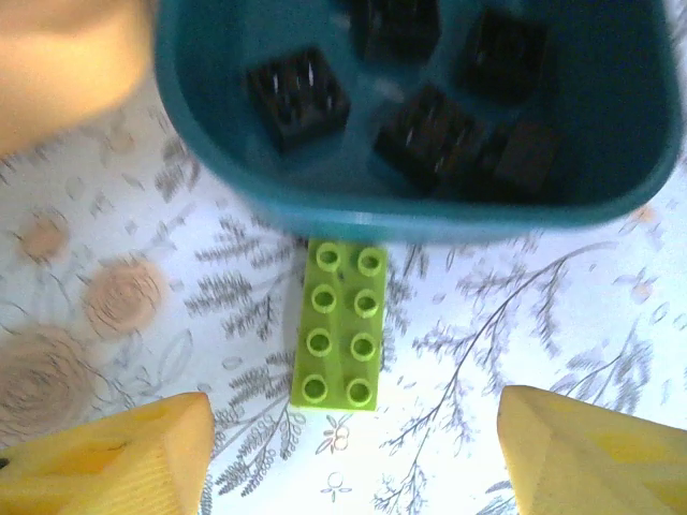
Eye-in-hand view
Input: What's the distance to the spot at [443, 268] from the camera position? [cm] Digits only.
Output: 17.9
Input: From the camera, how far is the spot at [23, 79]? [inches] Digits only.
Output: 5.0
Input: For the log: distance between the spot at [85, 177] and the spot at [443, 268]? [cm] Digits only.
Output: 15.1
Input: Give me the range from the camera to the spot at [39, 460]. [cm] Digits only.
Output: 6.5
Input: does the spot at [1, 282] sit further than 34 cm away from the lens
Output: no
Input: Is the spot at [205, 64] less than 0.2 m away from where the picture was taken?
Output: yes
